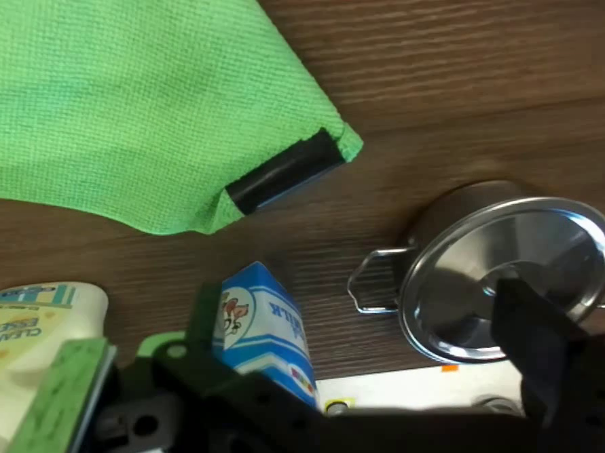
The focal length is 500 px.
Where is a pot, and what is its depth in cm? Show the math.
Position in the image: (495, 232)
Opposite edges: (397, 314), (601, 214)
Size in the image = √((601 − 397)² + (314 − 214)²) = 227 px
True size ≈ 10.2 cm
Distance from the camera = focal length × true size ÷ size in the image = 500 × 10.2 ÷ 227 = 22.5 cm
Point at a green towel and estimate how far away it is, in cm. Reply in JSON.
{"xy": [100, 107], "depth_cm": 20.3}
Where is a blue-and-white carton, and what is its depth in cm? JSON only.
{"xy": [259, 340], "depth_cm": 21.0}
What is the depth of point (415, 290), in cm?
23.9
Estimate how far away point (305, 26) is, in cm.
19.9
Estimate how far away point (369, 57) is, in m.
0.208
